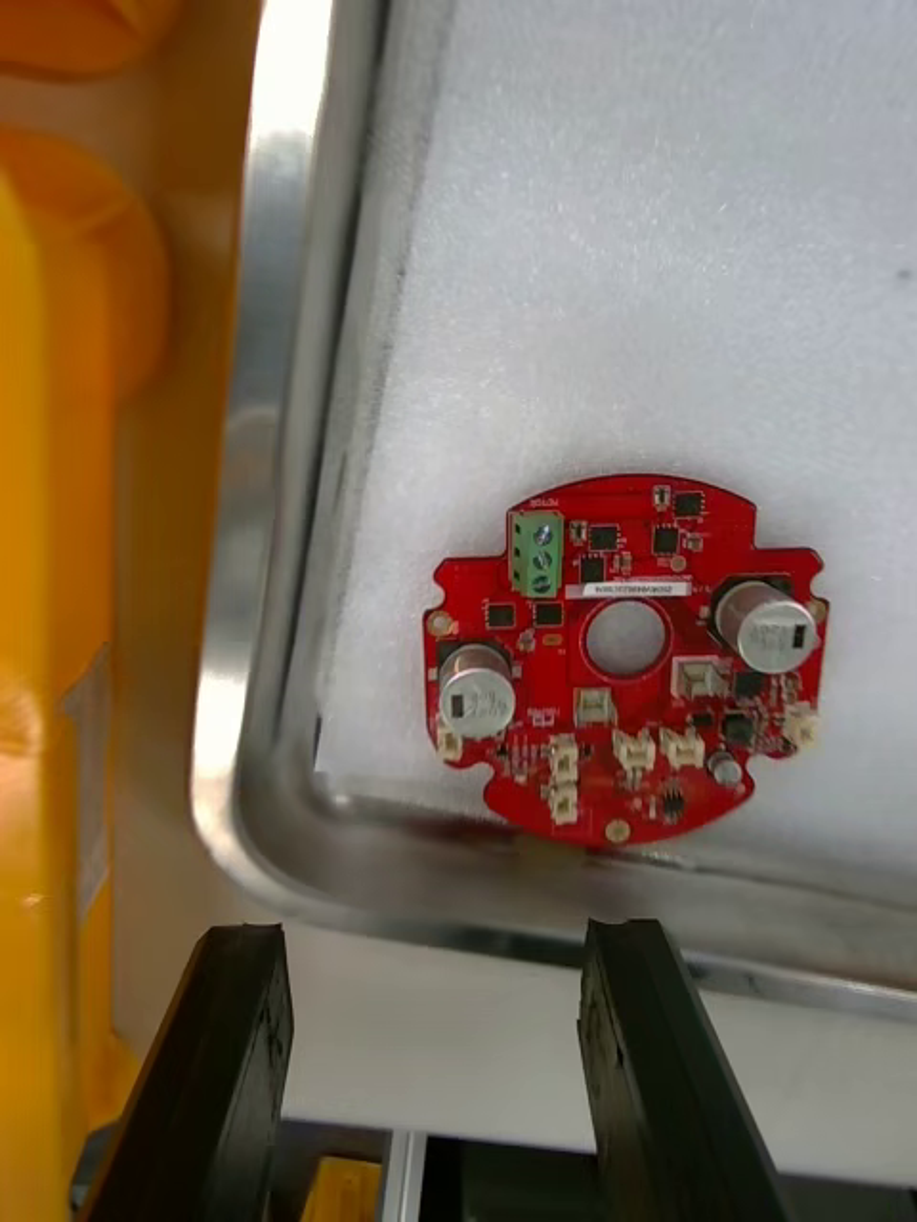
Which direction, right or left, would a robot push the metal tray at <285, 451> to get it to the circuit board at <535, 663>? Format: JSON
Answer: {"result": "right"}
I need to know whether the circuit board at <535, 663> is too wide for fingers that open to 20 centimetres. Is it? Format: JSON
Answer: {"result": false}
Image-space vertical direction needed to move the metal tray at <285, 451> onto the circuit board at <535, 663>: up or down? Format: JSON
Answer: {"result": "down"}
